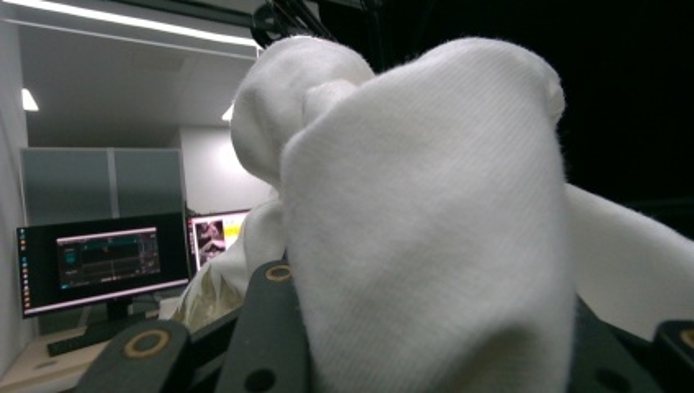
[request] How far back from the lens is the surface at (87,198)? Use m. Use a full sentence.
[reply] The camera is separated from the surface at (87,198) by 1.76 metres.
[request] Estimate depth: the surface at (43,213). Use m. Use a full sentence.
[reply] The estimated depth of the surface at (43,213) from the camera is 1.62 metres.
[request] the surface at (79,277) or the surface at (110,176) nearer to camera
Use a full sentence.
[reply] In this photo, of the surface at (79,277) and the surface at (110,176), the one closer to the camera is the surface at (79,277).
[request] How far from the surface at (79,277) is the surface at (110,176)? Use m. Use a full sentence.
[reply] Between the surface at (110,176) and the surface at (79,277), the distance is 0.58 metres.
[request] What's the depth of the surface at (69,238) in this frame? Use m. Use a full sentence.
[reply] Along the camera's viewing axis, the surface at (69,238) is 1.52 metres out.
